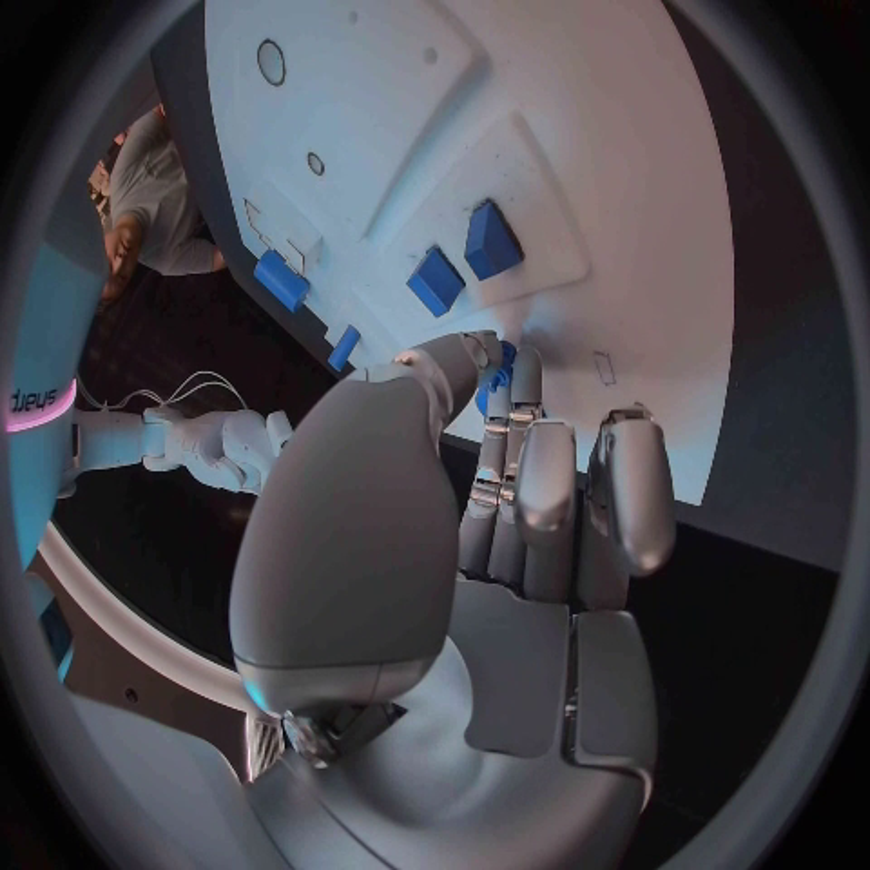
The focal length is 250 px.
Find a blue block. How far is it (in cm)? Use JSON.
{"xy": [490, 245], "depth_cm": 7.4}
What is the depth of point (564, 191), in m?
0.06
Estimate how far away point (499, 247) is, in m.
0.08
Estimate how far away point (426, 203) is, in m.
0.09
